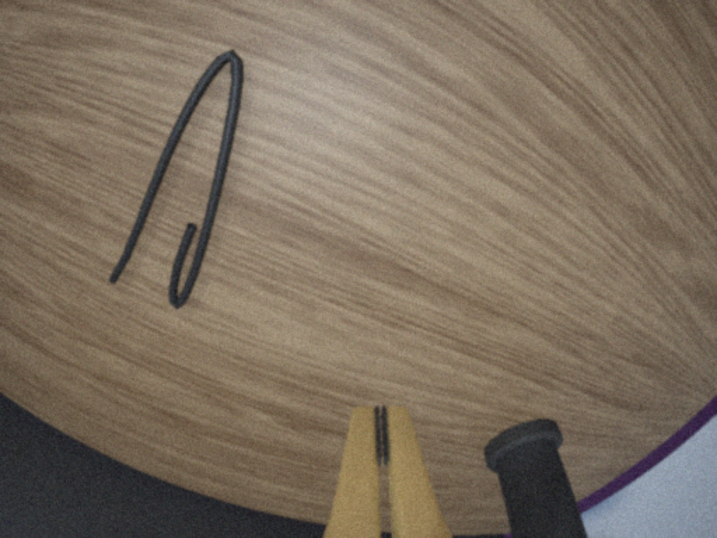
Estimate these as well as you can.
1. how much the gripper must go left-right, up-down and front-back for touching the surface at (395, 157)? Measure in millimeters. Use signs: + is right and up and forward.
+13, +46, +118
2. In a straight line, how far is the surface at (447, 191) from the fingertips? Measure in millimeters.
130
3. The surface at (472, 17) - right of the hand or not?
yes
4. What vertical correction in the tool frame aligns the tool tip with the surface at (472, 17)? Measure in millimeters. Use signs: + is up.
+122
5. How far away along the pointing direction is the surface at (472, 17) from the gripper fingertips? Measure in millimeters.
114
